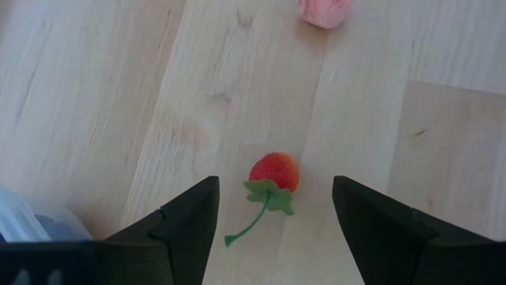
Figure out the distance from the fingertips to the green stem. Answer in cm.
5 centimetres.
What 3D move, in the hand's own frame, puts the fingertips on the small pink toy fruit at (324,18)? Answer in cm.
Right by 3 centimetres, up by 7 centimetres, forward by 5 centimetres.
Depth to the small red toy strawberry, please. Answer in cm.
13 centimetres.
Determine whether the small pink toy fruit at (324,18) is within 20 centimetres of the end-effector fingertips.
Yes.
